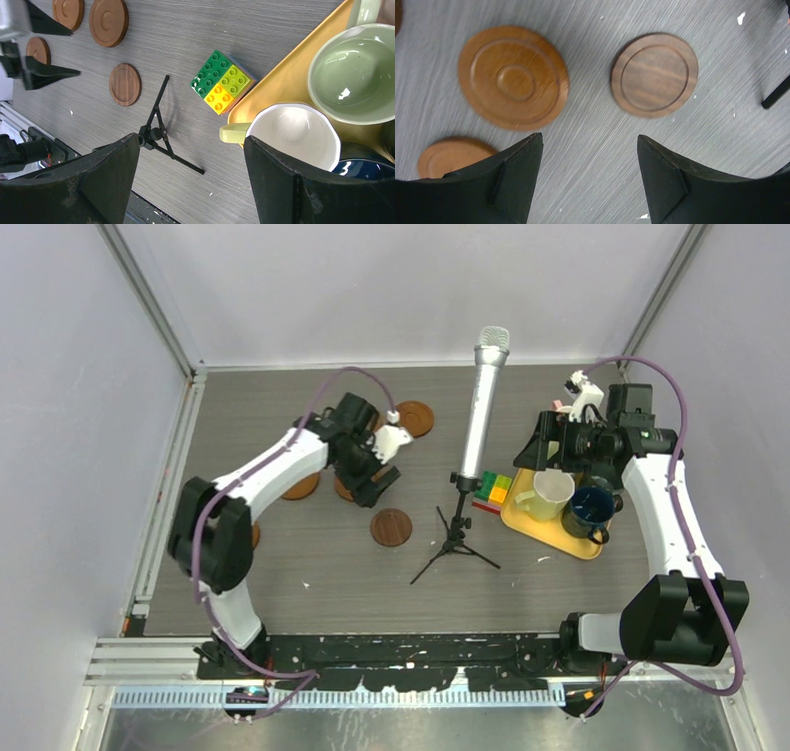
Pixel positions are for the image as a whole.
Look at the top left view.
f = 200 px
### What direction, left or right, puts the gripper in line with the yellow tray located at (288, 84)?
Right

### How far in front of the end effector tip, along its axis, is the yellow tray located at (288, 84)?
13.3 centimeters

